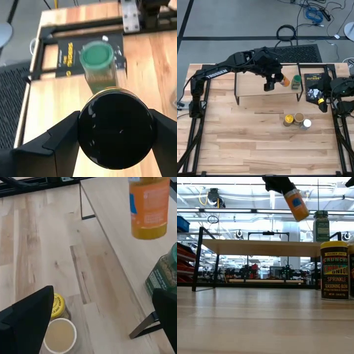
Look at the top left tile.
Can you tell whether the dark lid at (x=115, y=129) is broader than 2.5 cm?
yes
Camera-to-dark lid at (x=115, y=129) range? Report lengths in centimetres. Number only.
8.6
